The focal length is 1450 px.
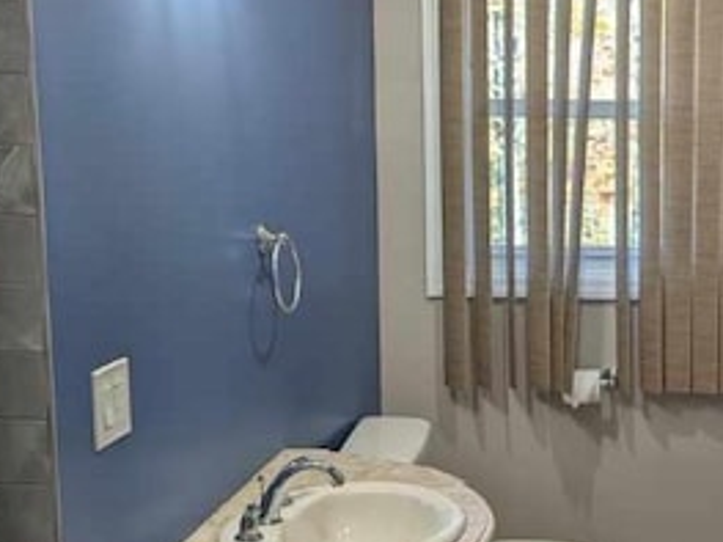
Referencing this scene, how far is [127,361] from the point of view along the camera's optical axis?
2351 mm

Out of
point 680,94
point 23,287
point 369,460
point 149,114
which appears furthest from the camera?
point 680,94

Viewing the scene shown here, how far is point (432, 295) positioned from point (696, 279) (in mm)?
727

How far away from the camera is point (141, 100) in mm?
2402

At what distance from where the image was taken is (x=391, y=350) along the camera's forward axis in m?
4.07

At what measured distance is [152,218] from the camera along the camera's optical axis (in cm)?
245

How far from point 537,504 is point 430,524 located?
139 cm

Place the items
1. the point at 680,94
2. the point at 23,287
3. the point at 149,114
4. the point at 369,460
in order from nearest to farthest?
the point at 23,287 < the point at 149,114 < the point at 369,460 < the point at 680,94

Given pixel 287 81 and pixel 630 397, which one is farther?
pixel 630 397

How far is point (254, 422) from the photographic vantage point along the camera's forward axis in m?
2.96

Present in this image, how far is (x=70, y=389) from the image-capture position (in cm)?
214

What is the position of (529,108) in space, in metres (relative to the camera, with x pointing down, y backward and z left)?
(-0.43, -3.82, -0.44)

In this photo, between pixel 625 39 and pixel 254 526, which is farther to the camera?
pixel 625 39

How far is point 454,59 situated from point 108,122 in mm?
1731

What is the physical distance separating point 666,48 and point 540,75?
34 centimetres

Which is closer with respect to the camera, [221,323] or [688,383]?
[221,323]

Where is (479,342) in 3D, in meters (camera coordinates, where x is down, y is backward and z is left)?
(0.19, -3.96, -0.32)

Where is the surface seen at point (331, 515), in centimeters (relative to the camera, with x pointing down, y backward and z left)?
(47, -280, 6)

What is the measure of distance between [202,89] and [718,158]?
1.61m

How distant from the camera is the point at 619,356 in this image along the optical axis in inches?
153

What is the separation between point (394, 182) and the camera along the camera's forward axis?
3999 millimetres

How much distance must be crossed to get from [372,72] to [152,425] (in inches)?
67.7

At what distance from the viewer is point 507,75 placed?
12.6 feet
